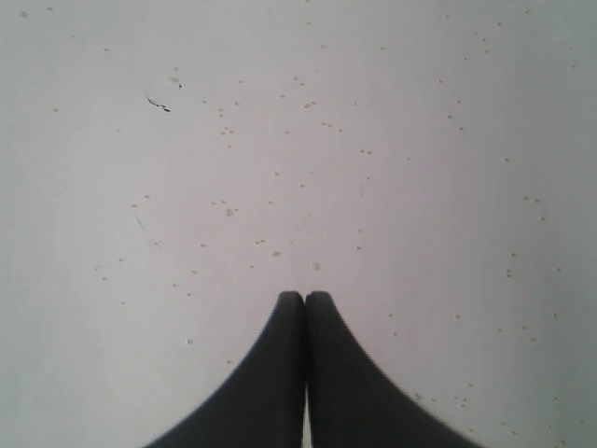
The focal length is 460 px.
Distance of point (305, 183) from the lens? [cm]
~27.1 cm
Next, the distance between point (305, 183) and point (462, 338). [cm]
~13.0 cm
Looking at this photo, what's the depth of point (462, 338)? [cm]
~27.3 cm
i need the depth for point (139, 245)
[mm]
~267 mm
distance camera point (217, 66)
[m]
~0.269 m
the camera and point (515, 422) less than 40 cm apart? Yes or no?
yes
